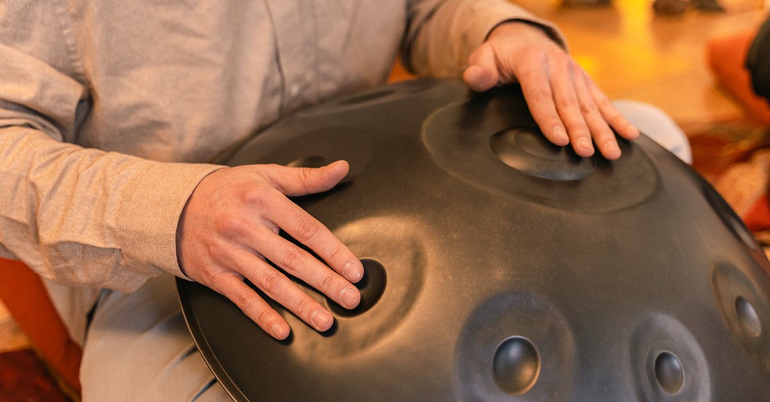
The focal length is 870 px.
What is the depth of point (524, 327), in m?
0.703
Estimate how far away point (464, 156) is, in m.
0.811
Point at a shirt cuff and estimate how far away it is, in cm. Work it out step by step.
Pixel: (156, 211)
Edge pixels: (138, 264), (174, 164)
Span in pixels = sqrt((174 - 138)^2 + (264 - 164)^2) = 106 px
Actual span ≈ 9.5 cm
Depth = focal length * actual span / span in pixels = 870 * 9.5 / 106 = 78.0 cm
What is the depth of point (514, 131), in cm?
86.1
